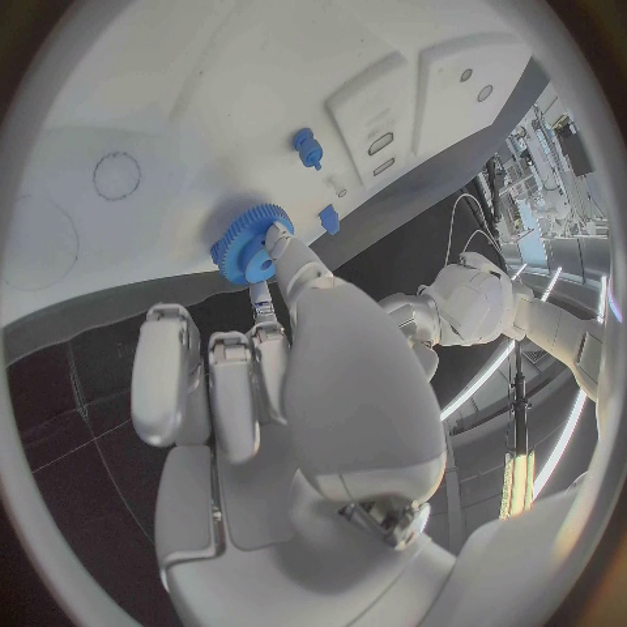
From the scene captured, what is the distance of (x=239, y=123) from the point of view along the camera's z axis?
2.60 inches

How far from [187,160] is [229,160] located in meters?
0.03

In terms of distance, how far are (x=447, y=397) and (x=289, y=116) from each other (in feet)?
4.88

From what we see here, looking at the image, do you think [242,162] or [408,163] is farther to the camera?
[408,163]

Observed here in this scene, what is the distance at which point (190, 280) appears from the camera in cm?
17.7

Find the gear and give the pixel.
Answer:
(248,243)

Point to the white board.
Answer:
(144,105)

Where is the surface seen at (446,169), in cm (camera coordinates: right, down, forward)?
(26.0, -21.6, 22.7)

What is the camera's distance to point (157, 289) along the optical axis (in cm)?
14.5

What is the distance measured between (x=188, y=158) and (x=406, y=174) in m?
0.27

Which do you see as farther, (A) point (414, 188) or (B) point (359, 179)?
(A) point (414, 188)

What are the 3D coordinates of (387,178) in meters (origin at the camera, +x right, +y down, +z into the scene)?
(0.103, -0.139, 0.188)

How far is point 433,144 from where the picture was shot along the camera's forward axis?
13.8 cm

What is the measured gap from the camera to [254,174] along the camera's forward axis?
10.4 centimetres

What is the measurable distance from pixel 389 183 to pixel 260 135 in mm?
208

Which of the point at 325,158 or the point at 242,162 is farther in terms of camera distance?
the point at 325,158

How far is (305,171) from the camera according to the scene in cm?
12.8

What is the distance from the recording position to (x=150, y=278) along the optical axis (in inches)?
4.85

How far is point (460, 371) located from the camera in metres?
0.95
